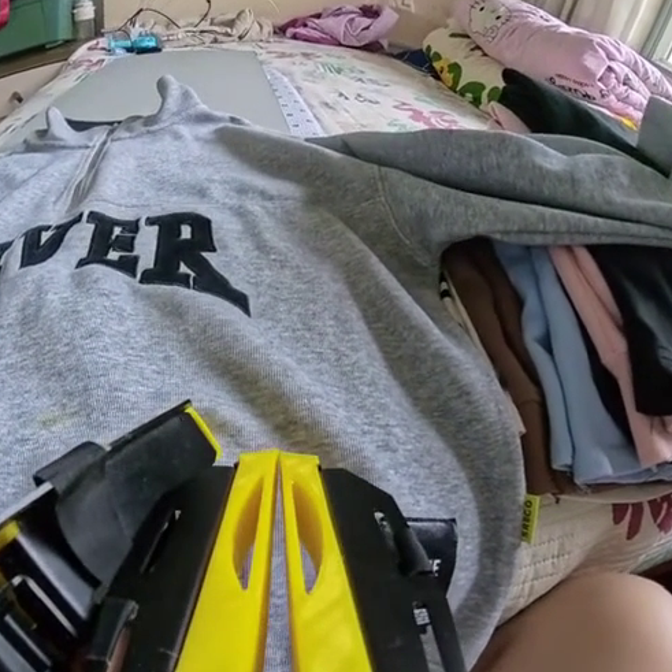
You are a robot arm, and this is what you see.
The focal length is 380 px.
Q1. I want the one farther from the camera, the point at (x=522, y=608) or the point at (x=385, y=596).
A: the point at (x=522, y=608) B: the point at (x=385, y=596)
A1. A

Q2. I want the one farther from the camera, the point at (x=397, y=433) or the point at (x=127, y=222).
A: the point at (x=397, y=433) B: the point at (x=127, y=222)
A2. B

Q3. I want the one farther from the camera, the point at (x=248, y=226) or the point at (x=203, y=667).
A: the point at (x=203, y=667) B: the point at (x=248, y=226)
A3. B

